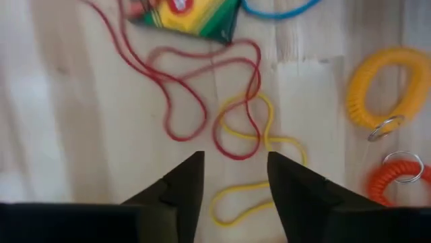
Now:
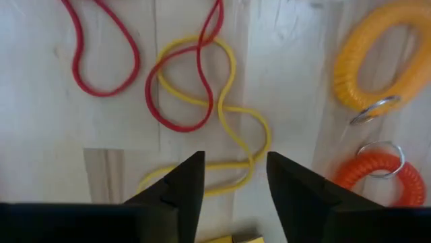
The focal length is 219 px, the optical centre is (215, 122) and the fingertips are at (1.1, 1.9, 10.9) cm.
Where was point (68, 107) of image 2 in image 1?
[160, 150]
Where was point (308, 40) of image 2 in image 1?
[323, 83]
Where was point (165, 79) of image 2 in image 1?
[225, 124]
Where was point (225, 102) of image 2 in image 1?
[269, 136]
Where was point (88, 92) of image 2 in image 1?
[174, 138]
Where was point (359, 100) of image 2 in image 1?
[370, 122]
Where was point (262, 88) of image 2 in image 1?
[295, 122]
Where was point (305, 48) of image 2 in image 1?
[321, 89]
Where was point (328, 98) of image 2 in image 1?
[346, 123]
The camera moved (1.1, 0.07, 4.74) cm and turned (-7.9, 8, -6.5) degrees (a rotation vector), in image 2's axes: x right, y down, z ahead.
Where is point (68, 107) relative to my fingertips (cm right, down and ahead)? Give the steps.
In image 1: (160, 150)
Lens distortion: small
Without the rotation = (160, 150) rotated by (7.9, -8, 6.5) degrees = (125, 112)
Shift in x = 125 - 68 = 57 px
Pixels from centre = 125 - 215 = -90 px
Depth = (focal length * move right - pixels from centre * move ahead) / shift = (219 * 1.1 - (-90) * 4.74) / 57 = (240.9 - (-426.6)) / 57 = 667.5 / 57 = 11.7 cm
Right of the camera = (x - centre x) * depth / focal length = (68 - 215) * 11.7 / 219 = -7.9 cm
Down from the camera = (y - centre y) * depth / focal length = (107 - 122) * 11.7 / 219 = -0.8 cm
From the fingertips = (right, down, depth) - fingertips = (-7.9, -0.8, 11.7) - (1.1, 1.9, 10.9) = (-9.0, -2.7, 0.8) cm
Is that point where the fingertips would close? no
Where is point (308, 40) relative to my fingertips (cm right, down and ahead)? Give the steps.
In image 1: (323, 83)
Lens distortion: small
Without the rotation = (323, 83) rotated by (7.9, -8, 6.5) degrees = (295, 65)
Shift in y = 65 - 40 = 25 px
Pixels from centre = 65 - 122 = -57 px
Depth = (focal length * move down - pixels from centre * move ahead) / shift = (219 * 0.07 - (-57) * 4.74) / 25 = (15.33 - (-270.18)) / 25 = 285.51 / 25 = 11.4 cm
Right of the camera = (x - centre x) * depth / focal length = (308 - 215) * 11.4 / 219 = 4.8 cm
Down from the camera = (y - centre y) * depth / focal length = (40 - 122) * 11.4 / 219 = -4.3 cm
From the fingertips = (right, down, depth) - fingertips = (4.8, -4.3, 11.4) - (1.1, 1.9, 10.9) = (3.7, -6.2, 0.5) cm
Is that point where the fingertips would close? no
